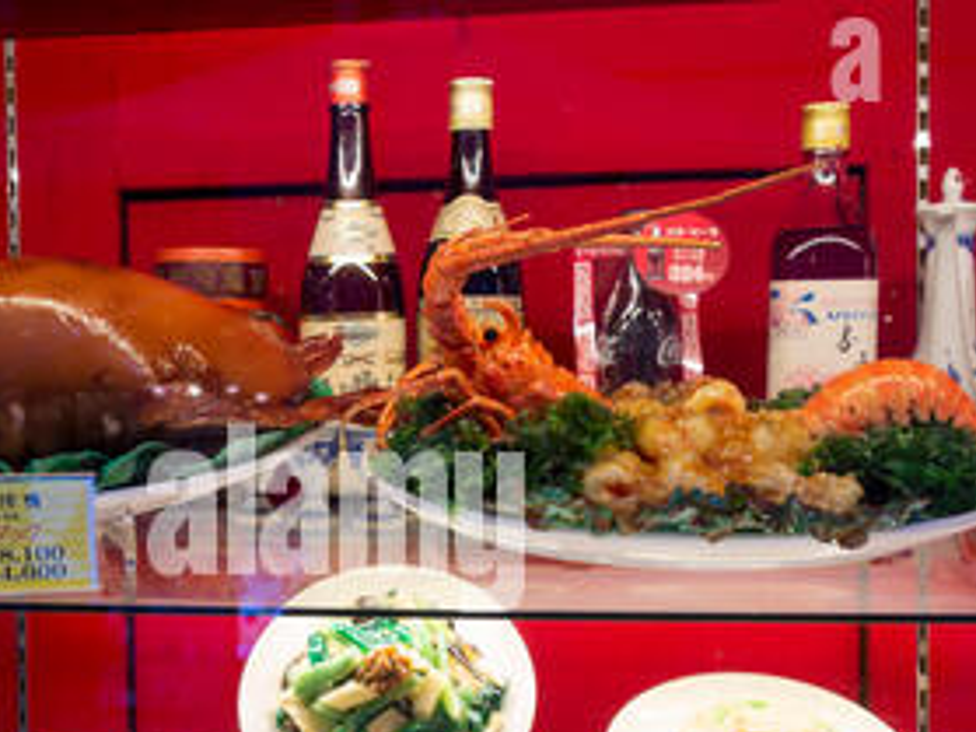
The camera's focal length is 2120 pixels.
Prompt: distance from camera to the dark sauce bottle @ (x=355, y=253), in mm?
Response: Around 1465mm.

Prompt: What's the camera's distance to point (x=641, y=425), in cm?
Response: Around 120.2cm.

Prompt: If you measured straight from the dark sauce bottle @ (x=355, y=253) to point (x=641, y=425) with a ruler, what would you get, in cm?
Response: Around 33.6cm.

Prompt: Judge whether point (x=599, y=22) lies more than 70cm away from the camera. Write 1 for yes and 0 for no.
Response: 1

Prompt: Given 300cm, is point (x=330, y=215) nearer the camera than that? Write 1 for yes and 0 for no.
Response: 1

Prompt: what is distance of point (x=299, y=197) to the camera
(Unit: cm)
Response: Around 151.8cm.

